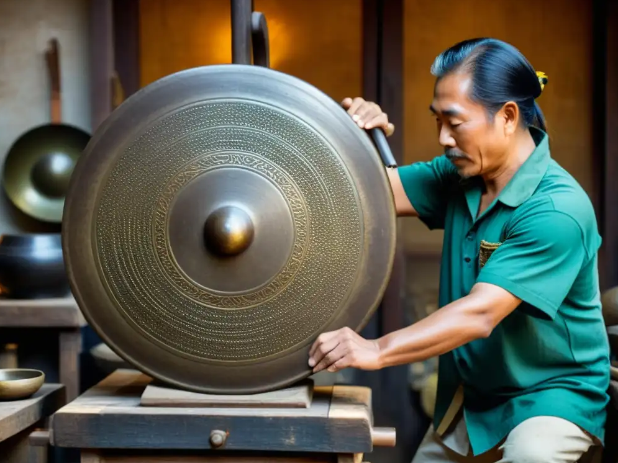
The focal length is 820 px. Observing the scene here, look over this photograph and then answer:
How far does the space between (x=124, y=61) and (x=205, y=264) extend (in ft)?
6.57

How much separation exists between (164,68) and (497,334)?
2.13 m

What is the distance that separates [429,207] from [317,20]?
57.7 inches

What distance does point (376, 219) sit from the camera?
6.25ft

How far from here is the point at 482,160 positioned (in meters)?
2.08

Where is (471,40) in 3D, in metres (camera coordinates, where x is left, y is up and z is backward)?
(-0.41, 0.49, -2.09)

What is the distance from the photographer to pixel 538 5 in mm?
3531

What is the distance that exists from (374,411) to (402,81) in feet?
4.75

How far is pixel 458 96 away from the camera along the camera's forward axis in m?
2.02

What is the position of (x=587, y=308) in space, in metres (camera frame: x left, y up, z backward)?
(-0.73, -0.20, -2.14)

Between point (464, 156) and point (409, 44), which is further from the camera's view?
point (409, 44)

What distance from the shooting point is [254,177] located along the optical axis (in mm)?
1891

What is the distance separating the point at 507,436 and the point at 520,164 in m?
0.70

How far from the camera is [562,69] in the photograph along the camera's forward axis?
3.53m

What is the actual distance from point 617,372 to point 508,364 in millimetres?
434

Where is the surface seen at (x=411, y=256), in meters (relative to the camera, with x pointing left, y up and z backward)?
(-0.45, -0.11, -3.58)

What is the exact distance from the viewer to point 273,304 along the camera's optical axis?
1.89 meters

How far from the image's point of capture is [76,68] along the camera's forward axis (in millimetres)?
3556

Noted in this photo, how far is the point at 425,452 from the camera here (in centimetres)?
237

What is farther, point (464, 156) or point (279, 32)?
point (279, 32)

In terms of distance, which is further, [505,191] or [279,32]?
[279,32]
